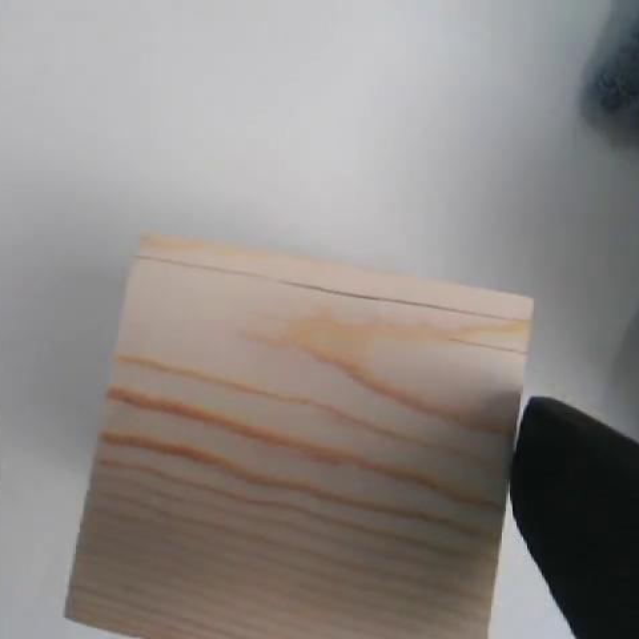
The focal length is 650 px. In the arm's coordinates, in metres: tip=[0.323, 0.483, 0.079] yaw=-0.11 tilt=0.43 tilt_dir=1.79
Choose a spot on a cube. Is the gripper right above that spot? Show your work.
Cube: pixel (313, 439)
Going straight down, the gripper lands at: (253, 477)
Error right in the picture ≈ 0.010 m
Error up in the picture ≈ 0.008 m
Picture right, in the arm's axes = (cos(yaw), sin(yaw)) = (cos(-0.11), sin(-0.11)) = (0.994, -0.110)
Picture up, in the arm's axes = (-sin(yaw), cos(yaw)) = (0.110, 0.994)
Move = error right × picture right + error up × picture up = 0.010 × (0.994, -0.110) + 0.008 × (0.110, 0.994) = (0.011, 0.007) m
Target = tip + move = (0.323, 0.483) + (0.011, 0.007) = (0.334, 0.490) m
Length of the move = √(0.011² + 0.007²) = 0.013 m
Lined up (within 0.02 m)? 0.013 < 0.02, so yes
